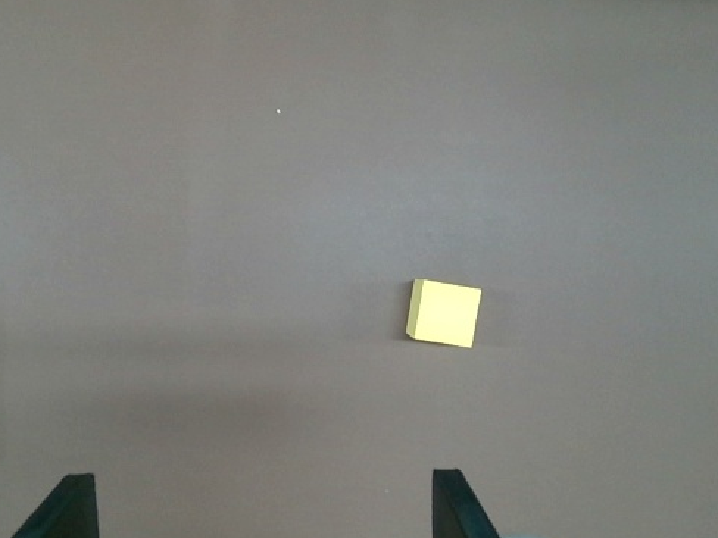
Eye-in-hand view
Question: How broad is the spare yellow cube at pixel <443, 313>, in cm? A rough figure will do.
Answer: 7 centimetres

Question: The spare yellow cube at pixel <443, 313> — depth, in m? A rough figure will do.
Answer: 0.59 metres

